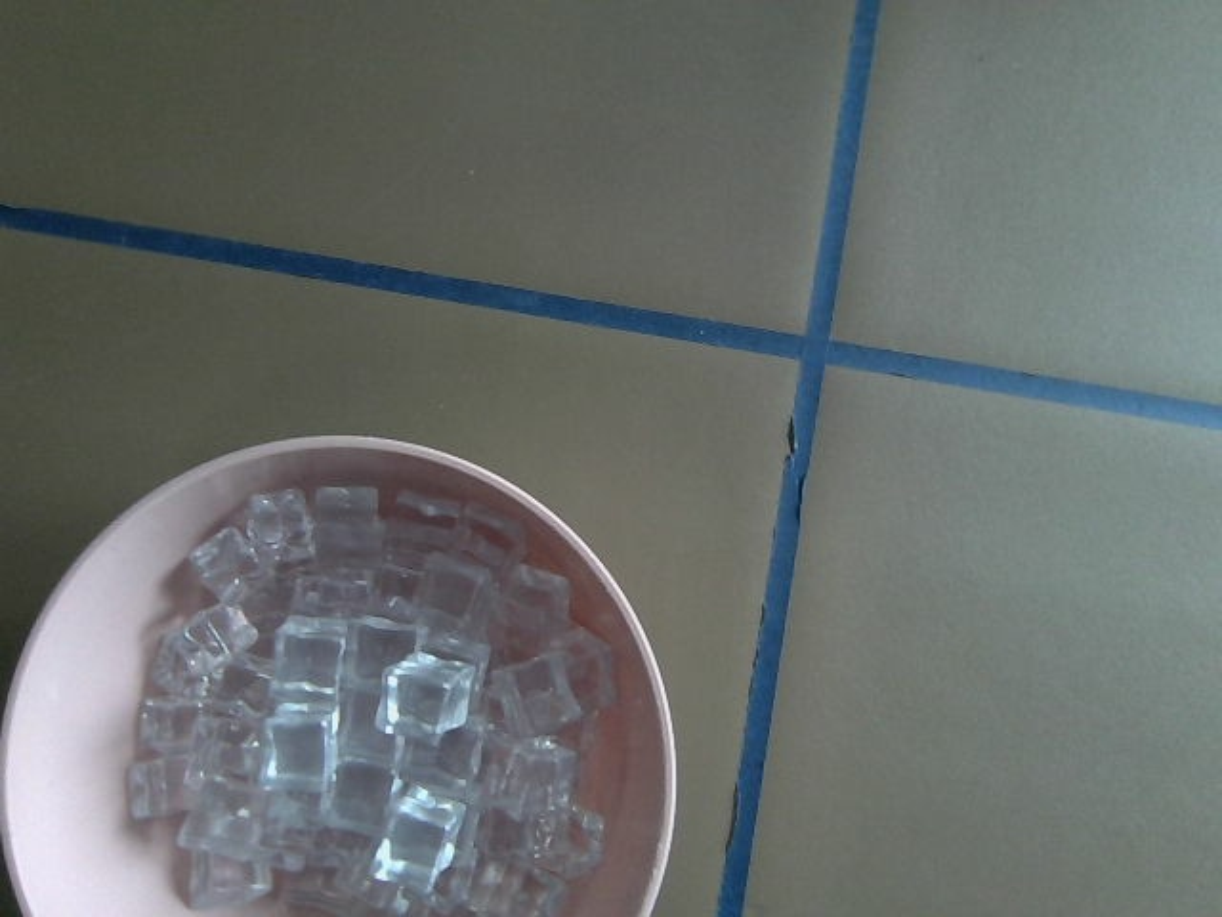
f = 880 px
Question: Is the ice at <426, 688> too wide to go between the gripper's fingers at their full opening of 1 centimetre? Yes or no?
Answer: yes

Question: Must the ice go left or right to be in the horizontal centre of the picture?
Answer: right

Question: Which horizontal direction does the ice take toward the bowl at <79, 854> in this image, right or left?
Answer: left

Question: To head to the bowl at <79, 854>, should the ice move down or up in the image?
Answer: down

